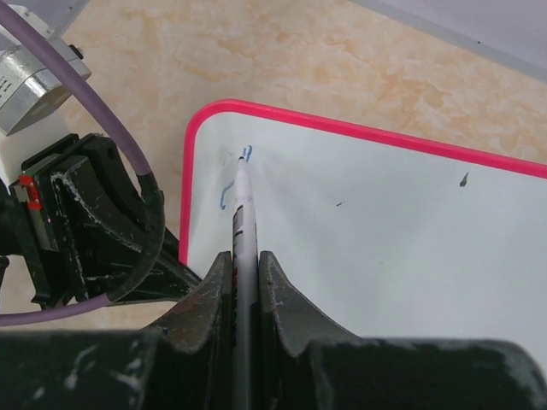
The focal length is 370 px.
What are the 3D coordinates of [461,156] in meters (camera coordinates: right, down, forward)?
(0.090, -0.023, 0.180)

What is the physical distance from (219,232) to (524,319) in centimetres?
17.9

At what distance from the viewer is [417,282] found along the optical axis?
0.685 ft

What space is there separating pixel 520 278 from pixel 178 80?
410mm

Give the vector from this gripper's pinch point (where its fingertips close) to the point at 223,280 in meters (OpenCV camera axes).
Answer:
(-0.004, 0.000, -0.046)

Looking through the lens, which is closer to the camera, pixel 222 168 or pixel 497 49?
pixel 222 168

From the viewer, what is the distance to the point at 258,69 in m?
0.463

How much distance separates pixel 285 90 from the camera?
1.498 ft

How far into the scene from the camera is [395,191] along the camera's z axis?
183 millimetres

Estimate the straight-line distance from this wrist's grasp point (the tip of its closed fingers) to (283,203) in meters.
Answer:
0.048

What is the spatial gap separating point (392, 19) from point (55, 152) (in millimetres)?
446

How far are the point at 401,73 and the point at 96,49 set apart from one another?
1.280 ft

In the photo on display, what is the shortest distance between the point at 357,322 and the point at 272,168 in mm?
110

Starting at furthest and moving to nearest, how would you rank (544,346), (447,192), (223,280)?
(544,346) > (447,192) > (223,280)

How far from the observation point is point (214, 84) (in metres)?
0.457

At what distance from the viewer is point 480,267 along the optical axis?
20.2 cm

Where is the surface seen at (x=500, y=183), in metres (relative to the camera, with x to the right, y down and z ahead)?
(0.111, -0.011, 0.184)

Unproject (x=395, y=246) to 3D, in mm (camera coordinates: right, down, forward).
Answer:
(64, 22, 197)

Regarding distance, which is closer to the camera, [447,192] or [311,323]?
[311,323]

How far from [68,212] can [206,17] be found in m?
0.383

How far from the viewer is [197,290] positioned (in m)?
0.096

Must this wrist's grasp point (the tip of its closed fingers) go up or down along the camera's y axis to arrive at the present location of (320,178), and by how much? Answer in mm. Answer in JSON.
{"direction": "up", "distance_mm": 34}

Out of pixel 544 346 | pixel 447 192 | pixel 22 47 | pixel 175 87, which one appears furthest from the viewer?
pixel 175 87

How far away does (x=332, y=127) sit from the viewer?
17.7 cm

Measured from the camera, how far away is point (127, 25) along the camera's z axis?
479 millimetres

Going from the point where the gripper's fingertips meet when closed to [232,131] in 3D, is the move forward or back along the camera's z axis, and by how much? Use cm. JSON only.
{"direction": "forward", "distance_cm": 2.9}

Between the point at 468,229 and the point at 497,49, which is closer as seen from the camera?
the point at 468,229
